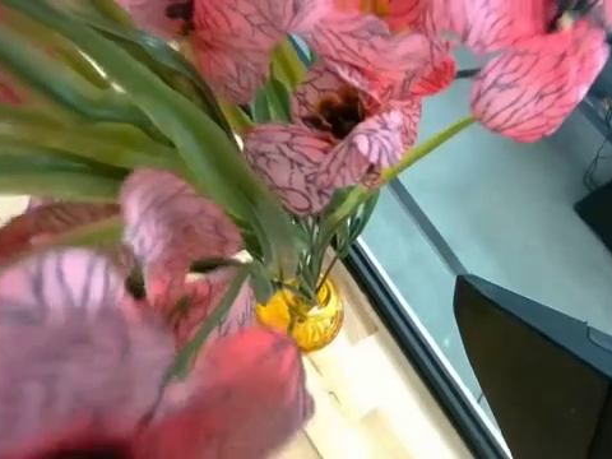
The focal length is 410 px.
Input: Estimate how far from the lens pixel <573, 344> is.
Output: 0.068 metres.
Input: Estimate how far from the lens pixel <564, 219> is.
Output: 2.114 metres.
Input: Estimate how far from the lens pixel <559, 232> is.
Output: 2.049 metres.
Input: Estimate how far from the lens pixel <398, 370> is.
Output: 0.401 metres.
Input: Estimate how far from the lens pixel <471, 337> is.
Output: 0.097 metres.
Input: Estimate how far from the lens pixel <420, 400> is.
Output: 0.392 metres.
